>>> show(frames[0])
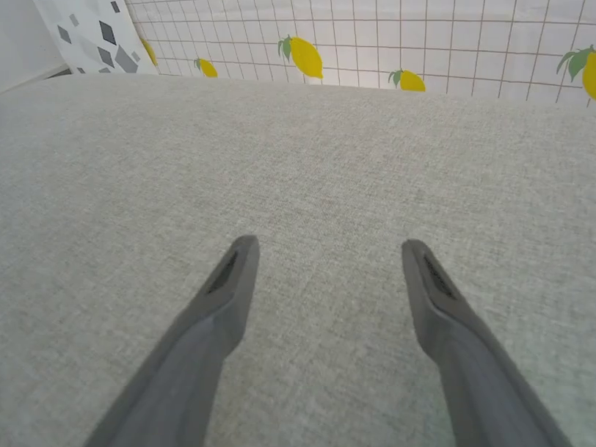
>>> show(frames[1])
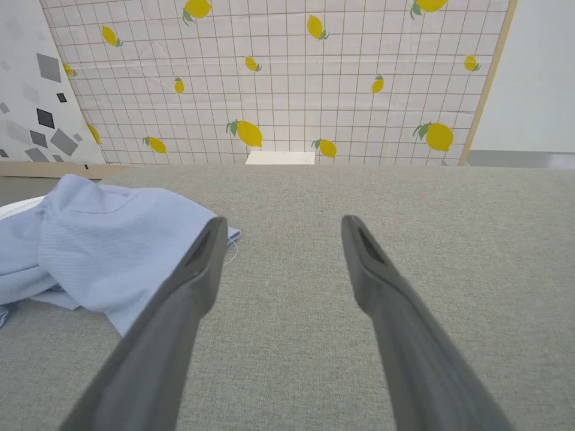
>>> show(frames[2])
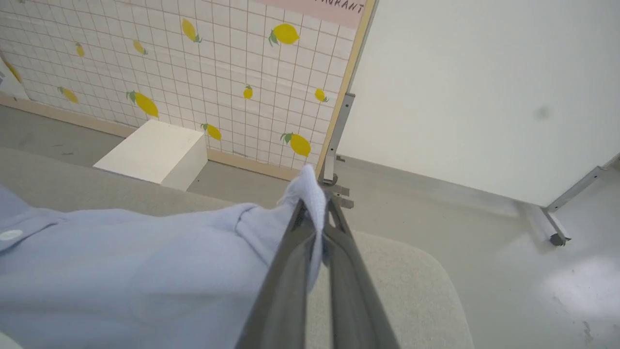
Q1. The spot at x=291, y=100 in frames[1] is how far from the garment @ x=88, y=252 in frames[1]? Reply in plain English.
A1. Close to 30.2 inches.

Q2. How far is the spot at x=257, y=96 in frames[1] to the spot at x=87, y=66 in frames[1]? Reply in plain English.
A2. approx 21.3 inches

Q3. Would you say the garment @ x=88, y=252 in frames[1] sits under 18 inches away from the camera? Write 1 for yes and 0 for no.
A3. 1

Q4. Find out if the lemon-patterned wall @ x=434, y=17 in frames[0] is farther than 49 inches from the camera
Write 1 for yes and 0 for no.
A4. 0

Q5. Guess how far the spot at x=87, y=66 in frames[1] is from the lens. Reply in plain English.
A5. I'd say 33.1 inches.

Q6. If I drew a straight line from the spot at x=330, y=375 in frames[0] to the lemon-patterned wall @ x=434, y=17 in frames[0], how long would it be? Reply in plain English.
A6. roughly 28.3 inches

